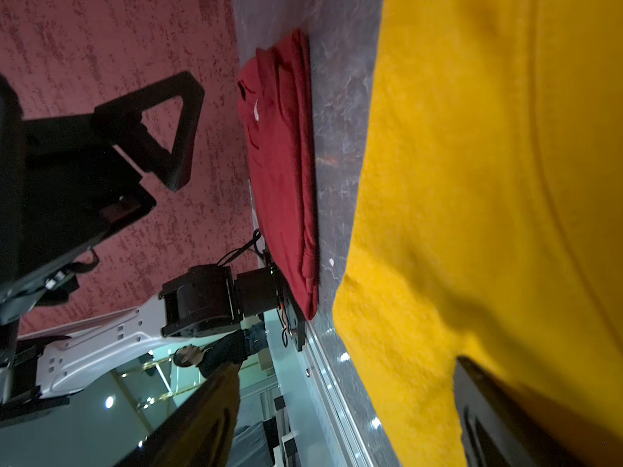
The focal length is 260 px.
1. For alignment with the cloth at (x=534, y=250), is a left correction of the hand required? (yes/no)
no
